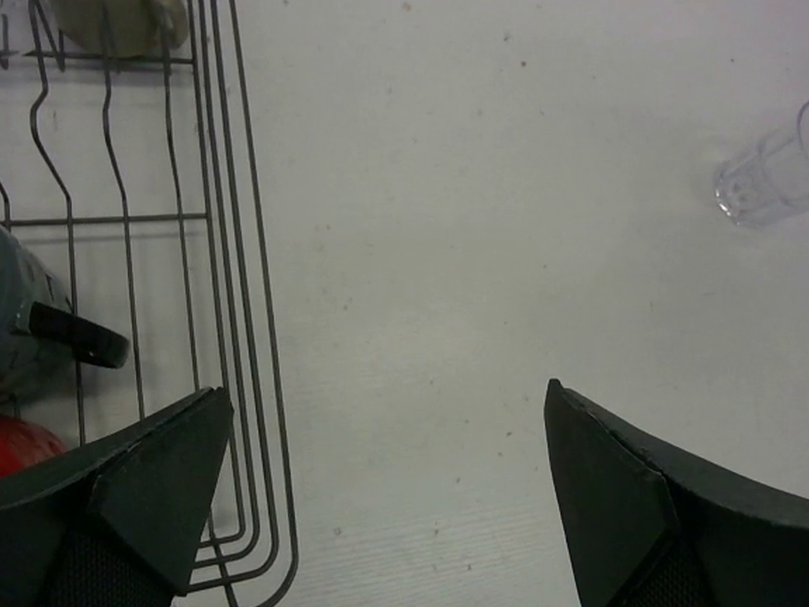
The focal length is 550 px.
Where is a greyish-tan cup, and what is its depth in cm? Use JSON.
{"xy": [136, 20], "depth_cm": 31.7}
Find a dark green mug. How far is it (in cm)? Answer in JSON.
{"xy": [17, 329], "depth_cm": 22.5}
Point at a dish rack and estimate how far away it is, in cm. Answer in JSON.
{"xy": [117, 166], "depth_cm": 34.7}
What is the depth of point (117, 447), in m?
0.098
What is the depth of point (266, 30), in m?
0.400
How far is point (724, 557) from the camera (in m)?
0.064
